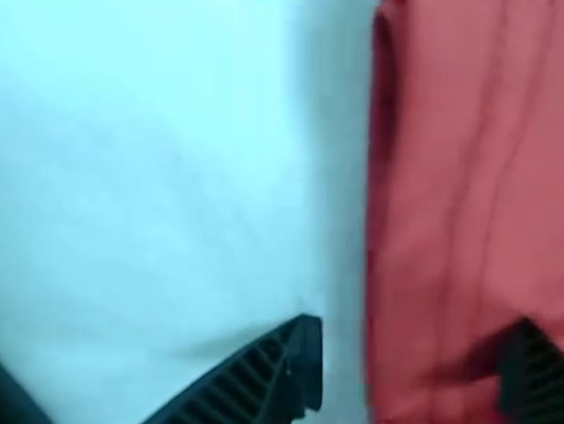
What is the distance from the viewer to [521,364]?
10.4 centimetres

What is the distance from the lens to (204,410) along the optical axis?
99 millimetres

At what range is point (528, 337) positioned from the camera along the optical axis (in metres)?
0.11

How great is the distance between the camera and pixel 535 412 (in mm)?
93

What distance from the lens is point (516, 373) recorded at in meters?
0.10
